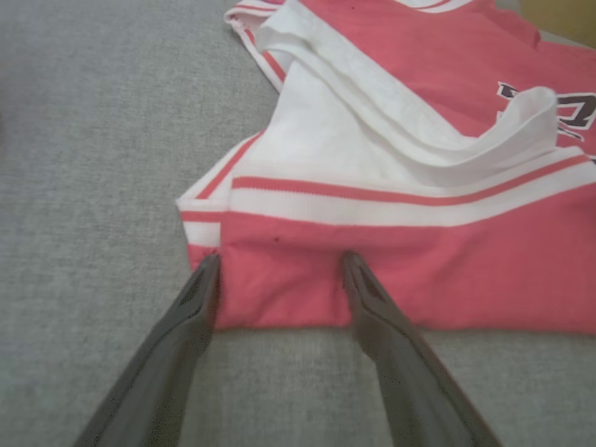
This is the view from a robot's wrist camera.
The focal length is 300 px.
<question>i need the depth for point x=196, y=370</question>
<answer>About 84 millimeters</answer>
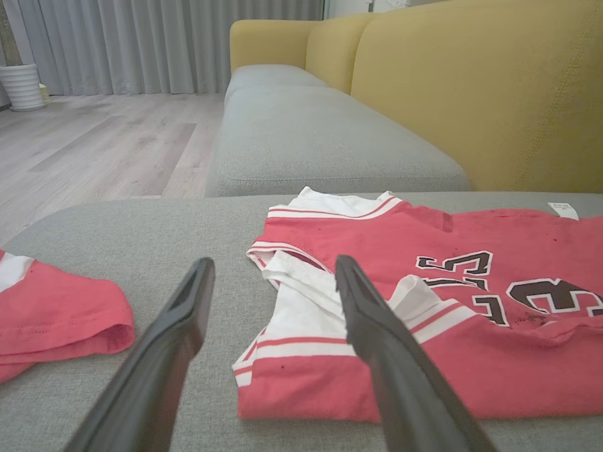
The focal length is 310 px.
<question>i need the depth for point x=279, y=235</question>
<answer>About 319 millimeters</answer>
